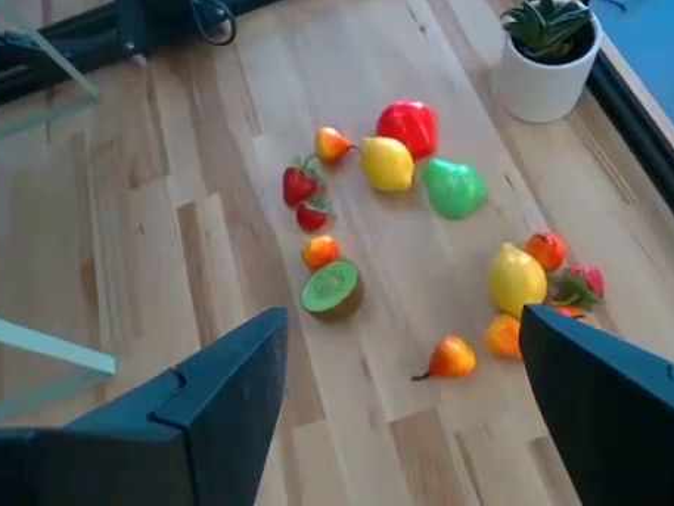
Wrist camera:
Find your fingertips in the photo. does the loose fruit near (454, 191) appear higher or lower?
higher
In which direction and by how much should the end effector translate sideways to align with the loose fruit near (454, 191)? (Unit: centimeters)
right by 6.3 centimeters
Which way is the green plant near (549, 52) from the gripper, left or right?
right
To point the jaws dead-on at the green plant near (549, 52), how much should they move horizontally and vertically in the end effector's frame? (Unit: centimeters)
right by 13.5 centimeters, up by 6.3 centimeters
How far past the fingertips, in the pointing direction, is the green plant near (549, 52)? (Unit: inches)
12.4 inches
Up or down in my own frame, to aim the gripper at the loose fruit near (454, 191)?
down
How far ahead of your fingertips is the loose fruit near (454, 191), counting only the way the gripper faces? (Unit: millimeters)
299 millimeters
